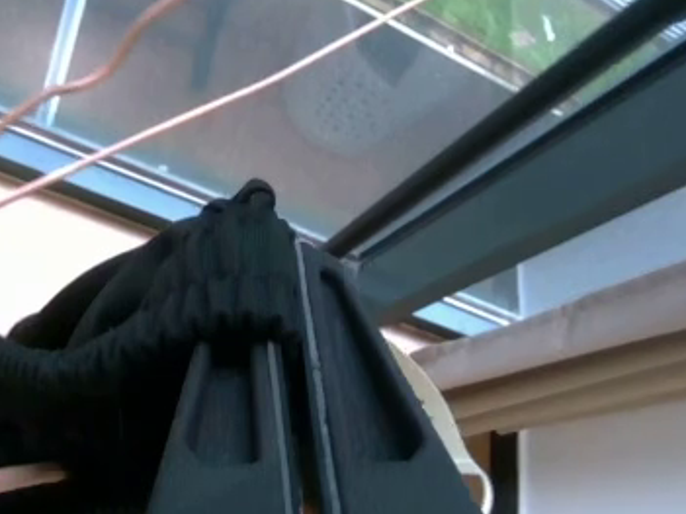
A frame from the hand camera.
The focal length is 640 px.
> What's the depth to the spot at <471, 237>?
119.9 cm
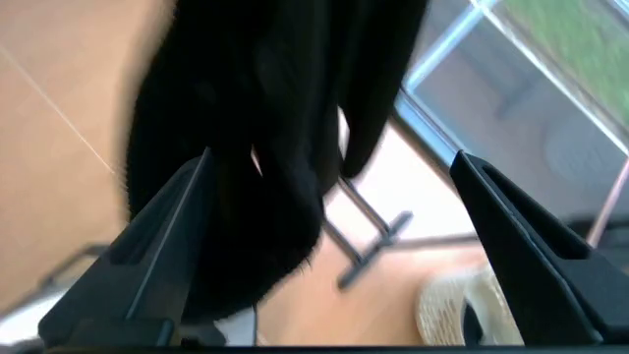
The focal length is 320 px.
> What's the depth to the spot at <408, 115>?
128.0 cm
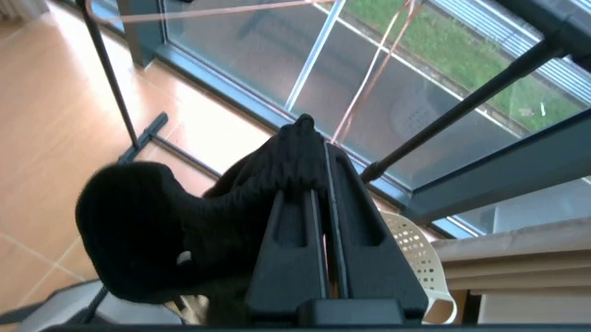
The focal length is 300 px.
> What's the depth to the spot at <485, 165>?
109.9 cm
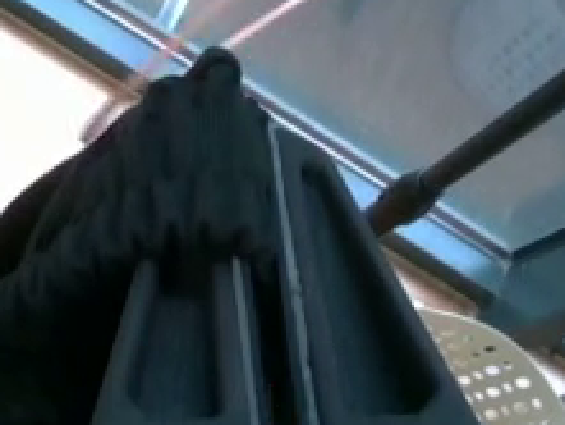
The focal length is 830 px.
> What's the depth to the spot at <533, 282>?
144.9 cm
